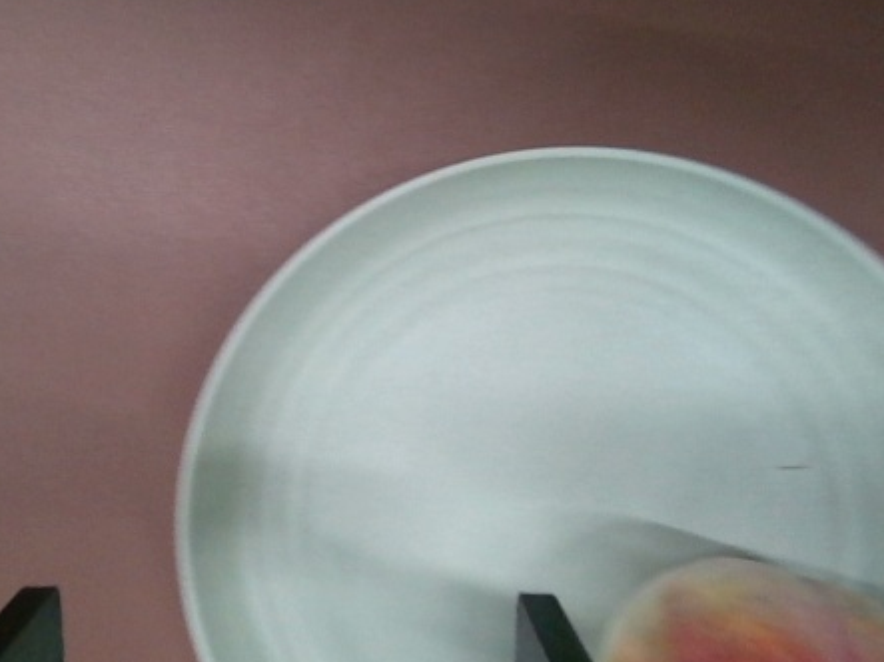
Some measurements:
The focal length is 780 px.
[request] the peach near (765, 649) less than 3 inches from the end effector fingertips
[reply] nope
